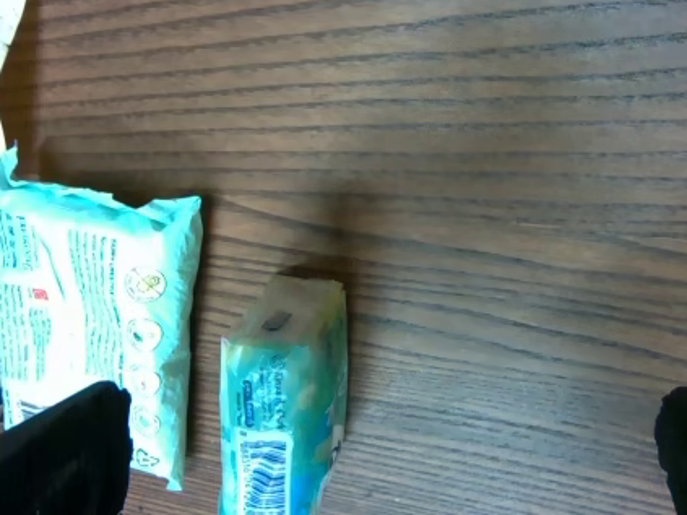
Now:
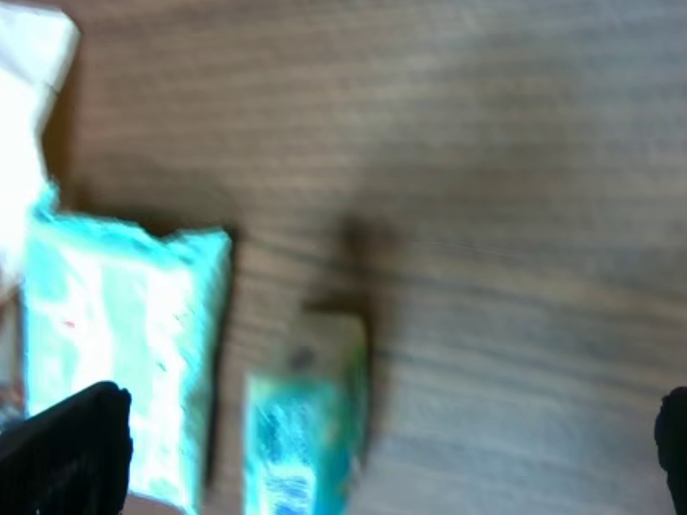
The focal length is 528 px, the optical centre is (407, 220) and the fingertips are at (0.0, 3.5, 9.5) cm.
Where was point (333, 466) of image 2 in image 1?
[312, 431]
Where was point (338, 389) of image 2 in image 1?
[316, 353]
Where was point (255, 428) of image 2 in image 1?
[231, 393]
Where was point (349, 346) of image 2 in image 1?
[328, 311]
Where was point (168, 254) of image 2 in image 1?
[137, 218]
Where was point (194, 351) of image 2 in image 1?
[168, 319]
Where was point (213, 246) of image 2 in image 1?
[185, 209]
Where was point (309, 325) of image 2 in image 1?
[286, 290]
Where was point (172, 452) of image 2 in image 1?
[151, 422]
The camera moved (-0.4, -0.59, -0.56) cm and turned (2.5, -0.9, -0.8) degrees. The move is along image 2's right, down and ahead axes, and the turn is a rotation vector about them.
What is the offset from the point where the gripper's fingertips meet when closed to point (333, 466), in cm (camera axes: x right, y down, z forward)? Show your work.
Match in image 1: (312, 431)
Lens distortion: small
With the camera's turn undone = (312, 431) rotated by (-2.5, 0.9, 0.8) degrees = (316, 456)
Shift in x = 316 - 333 = -17 px
Pixels from centre = 316 - 407 = -91 px
Depth = (focal length · move right - pixels from centre · move ahead) / shift = (528 · (-0.4) - (-91) · (-0.56)) / (-17) = (-211.2 - 50.96) / (-17) = -262.16 / (-17) = 15.4 cm
Right of the camera = (x - centre x) · depth / focal length = (333 - 407) · 15.4 / 528 = -2.2 cm
Down from the camera = (y - centre y) · depth / focal length = (466 - 220) · 15.4 / 528 = 7.2 cm
From the fingertips = (right, down, depth) - fingertips = (-2.2, 7.2, 15.4) - (0.0, 3.5, 9.5) = (-2.2, 3.7, 5.9) cm
If I closed now, would that point be between the fingertips? no
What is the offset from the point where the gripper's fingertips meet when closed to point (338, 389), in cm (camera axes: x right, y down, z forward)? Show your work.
Match in image 1: (316, 353)
Lens distortion: small
With the camera's turn undone = (316, 353) rotated by (-2.5, 0.9, 0.8) degrees = (321, 376)
Shift in x = 321 - 338 = -17 px
Pixels from centre = 321 - 407 = -86 px
Depth = (focal length · move right - pixels from centre · move ahead) / shift = (528 · (-0.4) - (-86) · (-0.56)) / (-17) = (-211.2 - 48.16) / (-17) = -259.36 / (-17) = 15.3 cm
Right of the camera = (x - centre x) · depth / focal length = (338 - 407) · 15.3 / 528 = -2.0 cm
Down from the camera = (y - centre y) · depth / focal length = (389 - 220) · 15.3 / 528 = 4.9 cm
From the fingertips = (right, down, depth) - fingertips = (-2.0, 4.9, 15.3) - (0.0, 3.5, 9.5) = (-2.0, 1.4, 5.8) cm
If I closed now, would that point be between the fingertips? no
